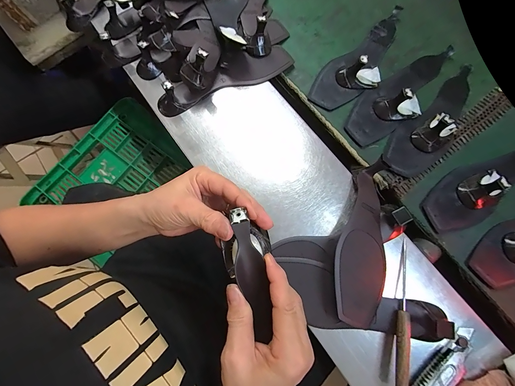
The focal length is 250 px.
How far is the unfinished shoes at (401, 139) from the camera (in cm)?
42.3
